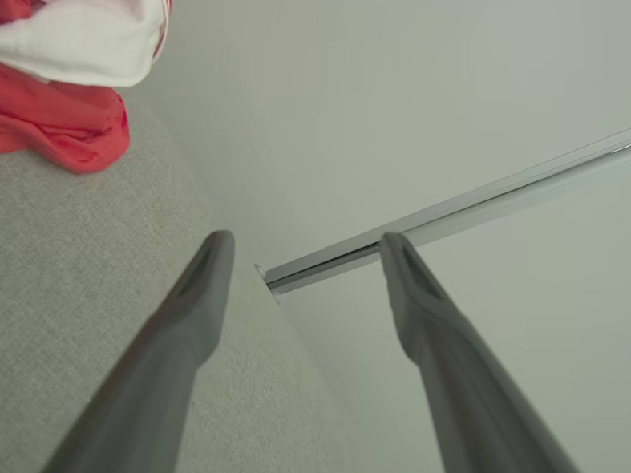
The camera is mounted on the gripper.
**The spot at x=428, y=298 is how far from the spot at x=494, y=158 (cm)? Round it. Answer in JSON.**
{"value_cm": 67}

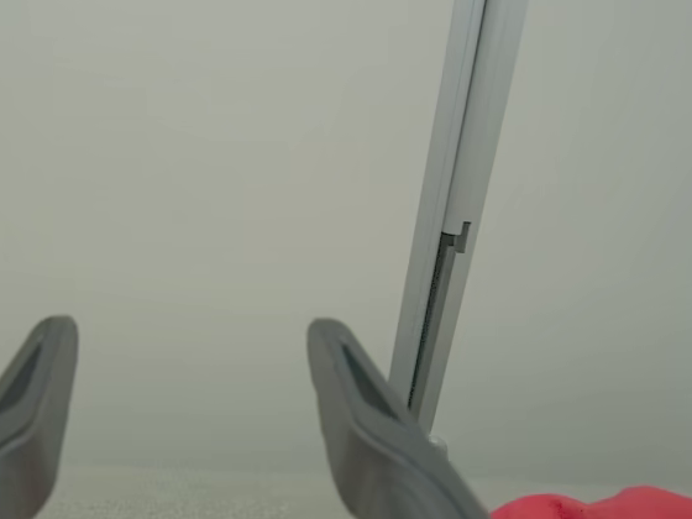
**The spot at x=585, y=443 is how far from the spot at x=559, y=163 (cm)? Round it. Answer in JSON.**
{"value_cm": 34}

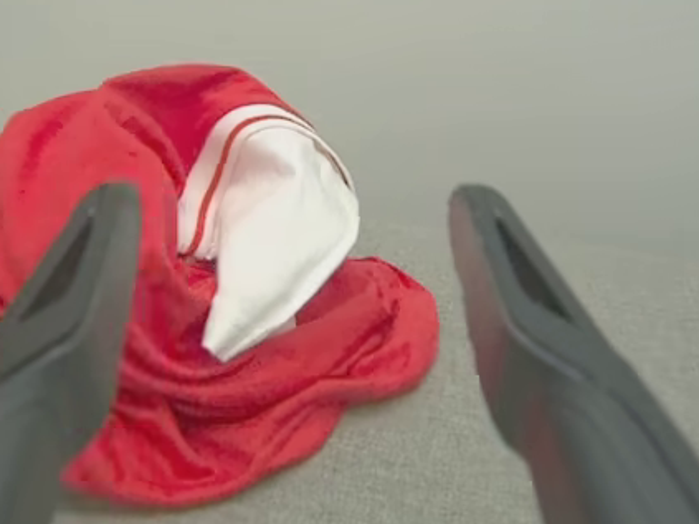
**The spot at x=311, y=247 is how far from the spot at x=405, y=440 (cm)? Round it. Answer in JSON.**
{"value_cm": 8}

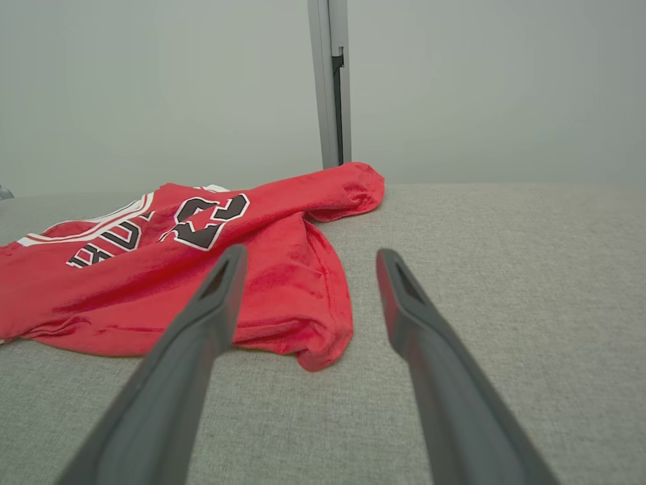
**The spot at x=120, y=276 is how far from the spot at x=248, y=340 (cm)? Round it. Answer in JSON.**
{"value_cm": 12}

